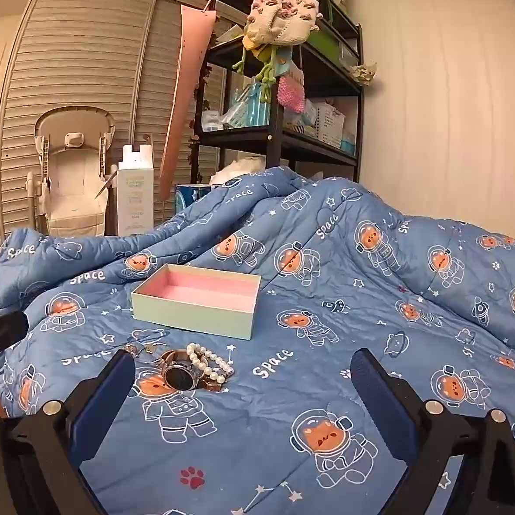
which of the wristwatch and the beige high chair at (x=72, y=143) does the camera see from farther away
the beige high chair
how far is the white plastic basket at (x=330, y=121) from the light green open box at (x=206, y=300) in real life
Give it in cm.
111.6 cm
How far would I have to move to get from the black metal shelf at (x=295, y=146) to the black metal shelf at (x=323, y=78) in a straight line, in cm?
60.0 cm
